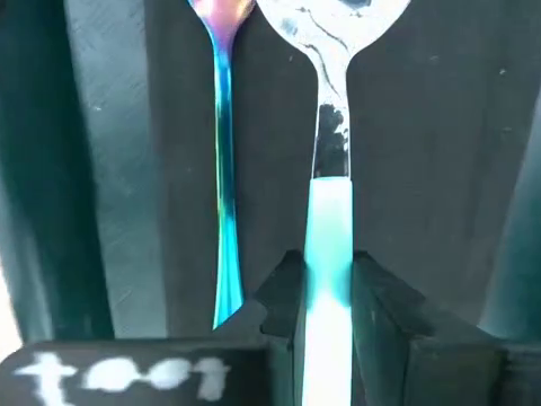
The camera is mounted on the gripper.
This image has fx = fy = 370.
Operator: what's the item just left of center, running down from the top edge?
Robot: It's a shiny metal utensil with a rainbow finish, likely a spoon.
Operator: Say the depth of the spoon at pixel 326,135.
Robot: About 101 millimetres.
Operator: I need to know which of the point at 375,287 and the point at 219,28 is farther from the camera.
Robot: The point at 219,28.
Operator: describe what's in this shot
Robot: A close-up from above of two utensils over a dark surface, one with an iridescent finish and one with a pale teal and white handle between dark gripper fingers, with white lettering at the lower left.
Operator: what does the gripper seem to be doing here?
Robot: It looks like it's grasping or about to grasp a utensil by its handle.
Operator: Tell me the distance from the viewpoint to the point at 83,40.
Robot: About 107 millimetres.
